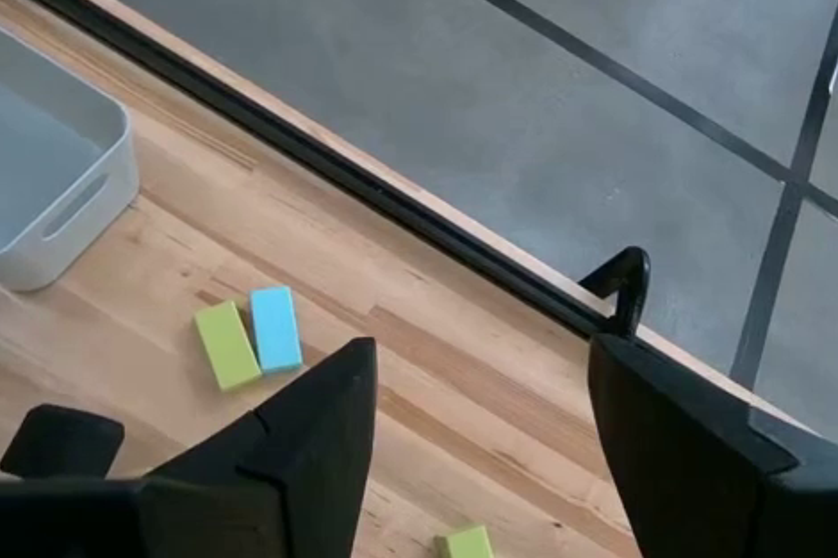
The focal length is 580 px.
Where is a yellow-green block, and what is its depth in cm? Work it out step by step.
Pixel: (220, 327)
Opposite edges: (213, 308), (242, 384)
Span in pixels = sqrt((242 - 213)^2 + (384 - 308)^2) = 81 px
Physical span ≈ 6.0 cm
Depth = focal length * physical span / span in pixels = 580 * 6.0 / 81 = 43.0 cm
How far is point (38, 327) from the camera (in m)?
0.401
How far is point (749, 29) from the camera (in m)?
2.120
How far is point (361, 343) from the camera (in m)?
0.103
